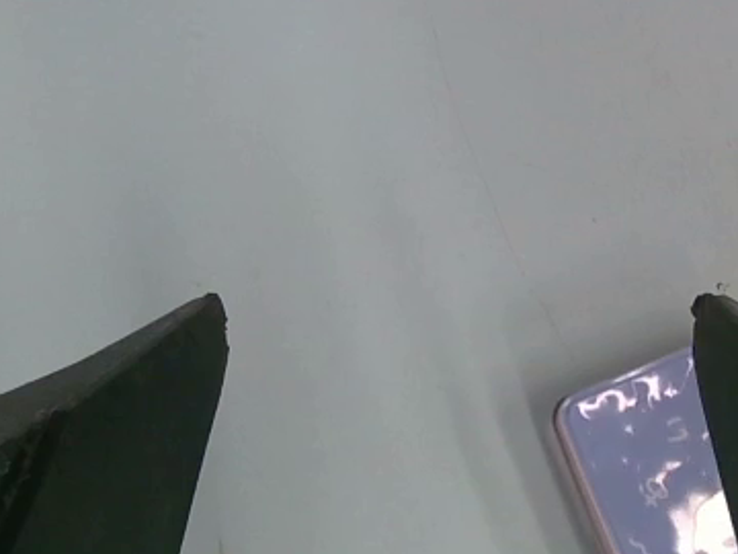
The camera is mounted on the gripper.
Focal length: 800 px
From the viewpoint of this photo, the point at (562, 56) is 49 centimeters away.
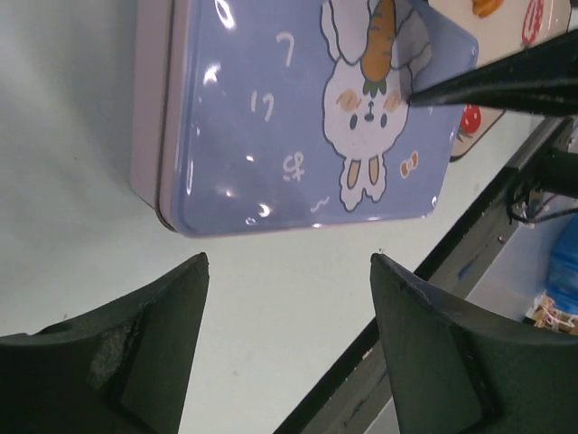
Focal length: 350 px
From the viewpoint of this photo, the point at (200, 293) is 14 centimeters away.
